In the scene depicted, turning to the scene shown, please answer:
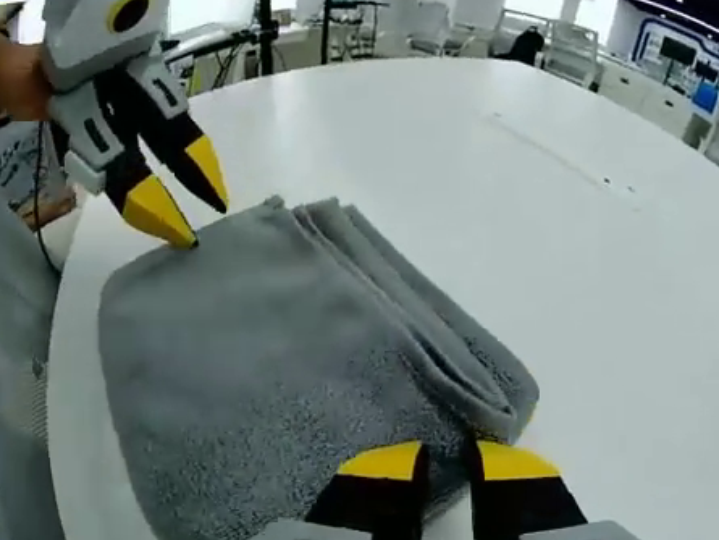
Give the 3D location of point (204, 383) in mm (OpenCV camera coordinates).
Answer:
(-72, 48, 138)

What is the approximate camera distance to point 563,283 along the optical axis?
0.209m

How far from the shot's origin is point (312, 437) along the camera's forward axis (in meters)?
0.119

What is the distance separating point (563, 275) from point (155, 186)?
0.270m

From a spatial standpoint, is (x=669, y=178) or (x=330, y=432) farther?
(x=669, y=178)

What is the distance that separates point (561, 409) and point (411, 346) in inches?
3.66

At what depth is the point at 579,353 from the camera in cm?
16.9

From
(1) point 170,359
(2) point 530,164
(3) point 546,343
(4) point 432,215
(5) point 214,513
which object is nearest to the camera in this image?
(5) point 214,513

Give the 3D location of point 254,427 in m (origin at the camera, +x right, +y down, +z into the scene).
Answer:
(-0.045, 0.061, 0.123)

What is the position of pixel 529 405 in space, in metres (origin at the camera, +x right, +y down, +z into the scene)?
(0.073, 0.060, 0.129)

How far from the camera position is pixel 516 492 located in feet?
0.217

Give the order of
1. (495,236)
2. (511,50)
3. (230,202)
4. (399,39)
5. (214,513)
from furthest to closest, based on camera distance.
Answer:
(399,39), (511,50), (230,202), (495,236), (214,513)

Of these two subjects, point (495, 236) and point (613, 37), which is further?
point (613, 37)

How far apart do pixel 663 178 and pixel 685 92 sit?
5765 mm

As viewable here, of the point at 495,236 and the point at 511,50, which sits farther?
the point at 511,50

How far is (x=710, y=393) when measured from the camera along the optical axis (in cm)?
12.7

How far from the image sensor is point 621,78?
1712mm

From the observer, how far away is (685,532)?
0.073m

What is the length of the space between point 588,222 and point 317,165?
270 mm

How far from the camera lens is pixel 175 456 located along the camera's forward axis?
0.114 m

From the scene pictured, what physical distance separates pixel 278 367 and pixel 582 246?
244mm

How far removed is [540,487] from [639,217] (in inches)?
13.43

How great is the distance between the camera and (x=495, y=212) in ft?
0.887
